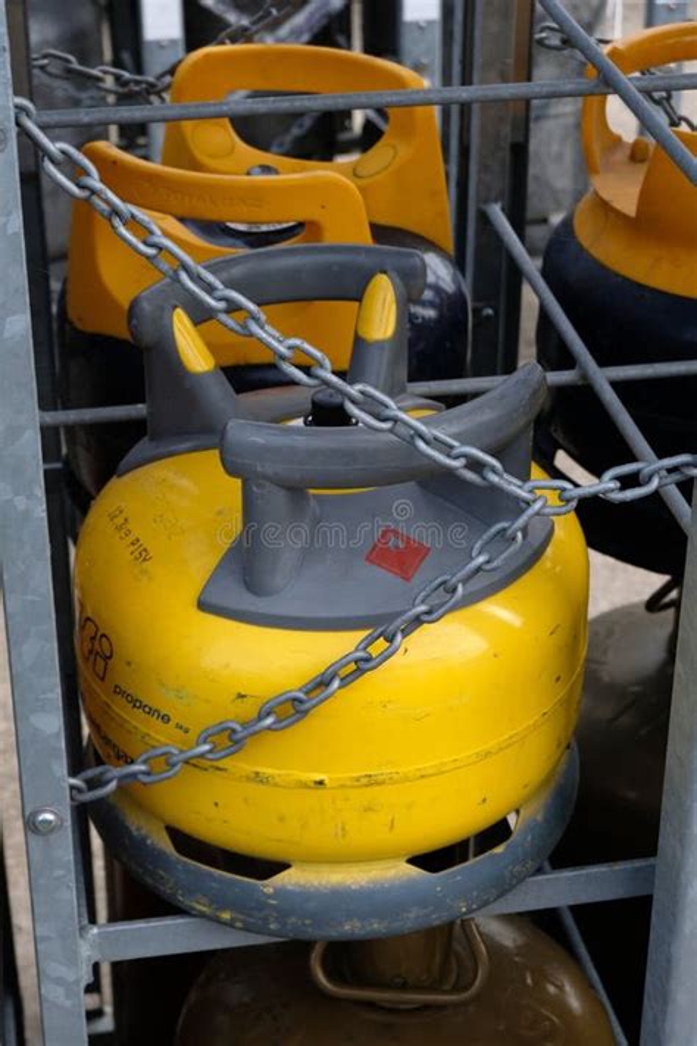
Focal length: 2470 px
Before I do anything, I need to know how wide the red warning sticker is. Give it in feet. 0.1 feet
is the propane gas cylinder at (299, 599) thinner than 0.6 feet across no
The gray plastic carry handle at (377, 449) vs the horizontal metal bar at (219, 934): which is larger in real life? the horizontal metal bar
